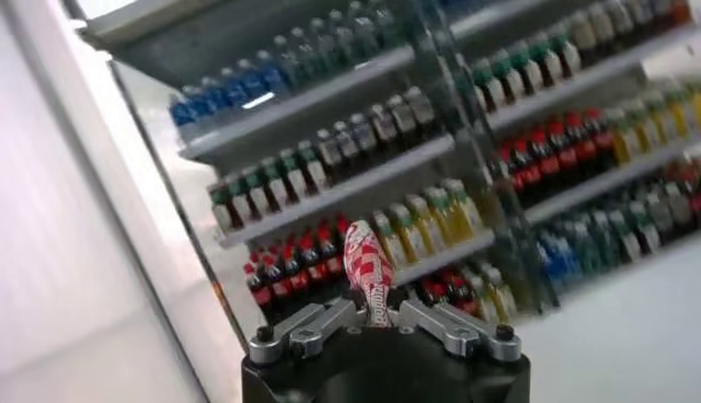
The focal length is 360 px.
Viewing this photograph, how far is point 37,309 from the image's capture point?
1849mm

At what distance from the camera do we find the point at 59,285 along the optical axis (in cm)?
183.7

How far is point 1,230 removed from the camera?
179.1cm

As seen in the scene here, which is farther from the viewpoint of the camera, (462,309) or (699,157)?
(699,157)

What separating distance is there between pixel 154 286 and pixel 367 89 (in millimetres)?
1464

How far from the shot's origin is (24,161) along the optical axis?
5.762 ft

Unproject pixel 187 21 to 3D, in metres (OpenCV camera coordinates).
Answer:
(-0.539, -0.614, 1.186)

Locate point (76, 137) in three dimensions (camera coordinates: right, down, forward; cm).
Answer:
(-135.5, -34.3, 176.5)

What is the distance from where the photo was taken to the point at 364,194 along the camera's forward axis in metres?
1.546

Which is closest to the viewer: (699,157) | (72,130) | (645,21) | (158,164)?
(158,164)

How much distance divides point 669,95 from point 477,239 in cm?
84.0

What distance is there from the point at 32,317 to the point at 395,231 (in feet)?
6.409

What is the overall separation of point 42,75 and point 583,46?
92.72 inches

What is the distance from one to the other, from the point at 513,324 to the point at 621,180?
0.629 m

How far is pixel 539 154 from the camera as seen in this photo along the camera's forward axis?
4.156 feet

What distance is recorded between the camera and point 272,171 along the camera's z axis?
1.257 meters

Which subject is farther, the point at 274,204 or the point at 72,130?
the point at 72,130

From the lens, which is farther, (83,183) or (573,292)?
(83,183)

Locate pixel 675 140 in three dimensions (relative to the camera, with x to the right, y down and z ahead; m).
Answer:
(1.145, -0.234, 1.264)

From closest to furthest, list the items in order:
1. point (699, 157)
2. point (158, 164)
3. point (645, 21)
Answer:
point (158, 164), point (645, 21), point (699, 157)

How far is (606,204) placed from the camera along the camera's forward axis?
4.634 feet

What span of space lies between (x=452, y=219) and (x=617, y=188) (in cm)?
78.5

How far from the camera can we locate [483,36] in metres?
1.412
